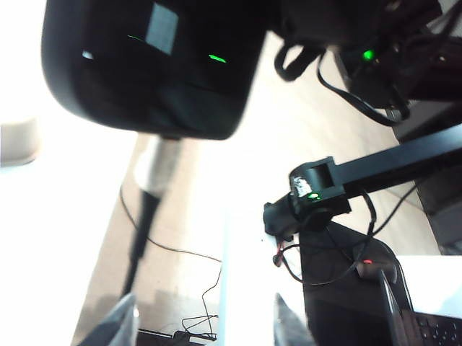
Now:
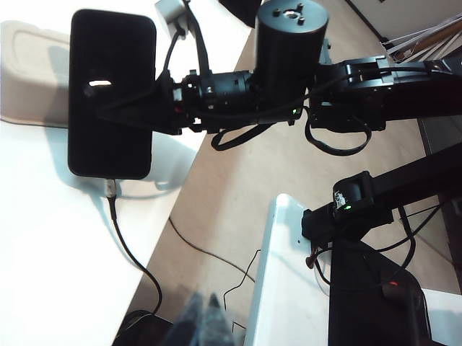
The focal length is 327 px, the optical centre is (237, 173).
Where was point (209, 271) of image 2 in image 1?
[186, 270]
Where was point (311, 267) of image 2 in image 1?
[279, 265]
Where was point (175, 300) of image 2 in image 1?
[154, 308]
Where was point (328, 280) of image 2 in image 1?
[299, 276]
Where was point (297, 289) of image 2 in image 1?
[267, 295]
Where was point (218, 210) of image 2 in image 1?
[186, 204]
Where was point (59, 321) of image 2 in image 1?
out of view
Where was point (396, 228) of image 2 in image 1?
hidden
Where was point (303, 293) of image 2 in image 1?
[273, 298]
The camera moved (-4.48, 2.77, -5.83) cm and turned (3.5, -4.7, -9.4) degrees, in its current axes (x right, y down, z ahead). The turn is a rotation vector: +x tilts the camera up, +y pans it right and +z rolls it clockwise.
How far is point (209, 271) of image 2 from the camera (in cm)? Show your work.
In image 1: (186, 270)
Lens distortion: small
Without the rotation = (186, 270) rotated by (-3.5, 4.7, 9.4) degrees = (196, 283)
Disparity in x = 196 - 209 = -13 px
Pixels from centre = 196 - 237 = -41 px
Depth = (focal length * move right - pixels from centre * move ahead) / disparity = (327 * (-4.48) - (-41) * (-5.83)) / (-13) = (-1464.96 - 239.03) / (-13) = -1703.99 / (-13) = 131.1 cm
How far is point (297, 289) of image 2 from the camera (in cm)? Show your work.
In image 1: (267, 295)
Lens distortion: small
Without the rotation = (267, 295) rotated by (-3.5, 4.7, 9.4) degrees = (273, 325)
Disparity in y = 325 - 289 = 36 px
Pixels from centre = 325 - 173 = 152 px
Depth = (focal length * move down - pixels from centre * move ahead) / disparity = (327 * 2.77 - 152 * (-5.83)) / 36 = (905.79 - (-886.16)) / 36 = 1791.95 / 36 = 49.8 cm
